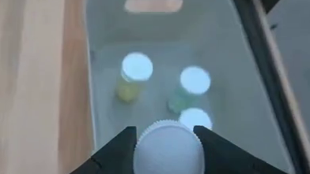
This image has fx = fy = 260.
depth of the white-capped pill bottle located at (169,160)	86 millimeters.
